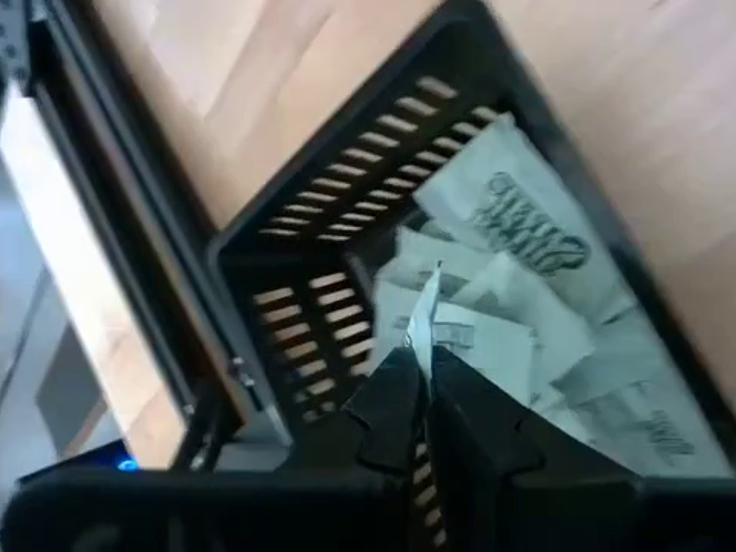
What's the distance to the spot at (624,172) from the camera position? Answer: 13.7 cm
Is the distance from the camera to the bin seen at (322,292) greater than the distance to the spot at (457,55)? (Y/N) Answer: Y
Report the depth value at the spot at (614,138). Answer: 13.7 cm
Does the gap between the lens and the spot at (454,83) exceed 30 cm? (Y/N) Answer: N
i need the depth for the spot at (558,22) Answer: 14.2 cm
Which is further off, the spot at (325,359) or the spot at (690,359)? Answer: The spot at (325,359)
